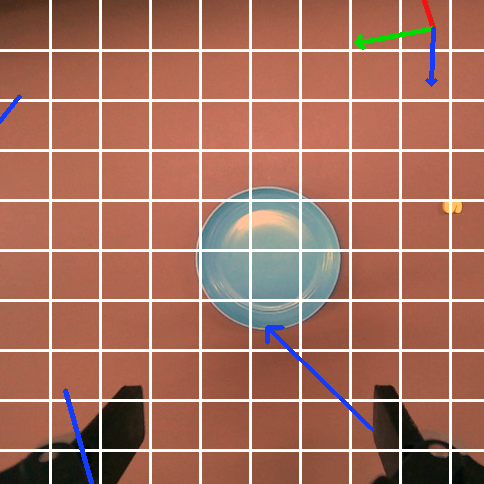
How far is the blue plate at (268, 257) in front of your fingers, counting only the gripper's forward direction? 15.3 inches
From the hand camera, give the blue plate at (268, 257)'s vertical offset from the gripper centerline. up: 0.5 inches
